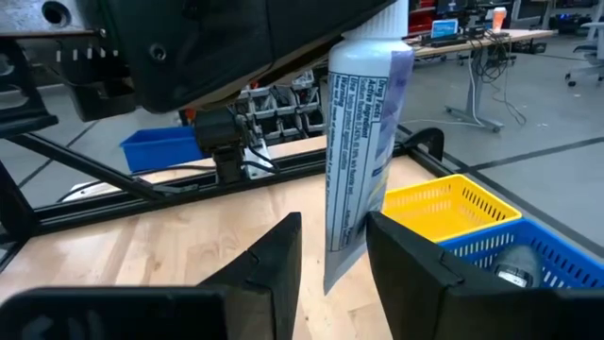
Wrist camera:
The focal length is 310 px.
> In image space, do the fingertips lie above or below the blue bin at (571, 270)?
Above
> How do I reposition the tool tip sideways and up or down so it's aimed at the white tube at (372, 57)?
Right: 1 centimetre, up: 6 centimetres
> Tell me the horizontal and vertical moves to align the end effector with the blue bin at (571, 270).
Right: 26 centimetres, down: 15 centimetres
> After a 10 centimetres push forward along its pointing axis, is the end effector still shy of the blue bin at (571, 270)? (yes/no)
Yes
